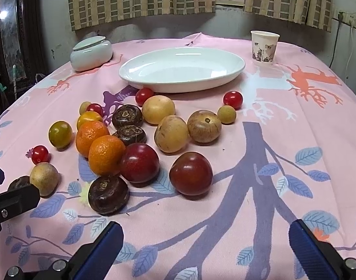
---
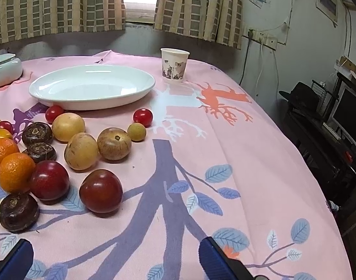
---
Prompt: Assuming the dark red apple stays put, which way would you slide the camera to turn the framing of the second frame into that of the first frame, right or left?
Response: left

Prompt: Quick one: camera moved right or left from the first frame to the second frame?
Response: right

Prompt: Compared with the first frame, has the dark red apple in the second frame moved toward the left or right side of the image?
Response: left

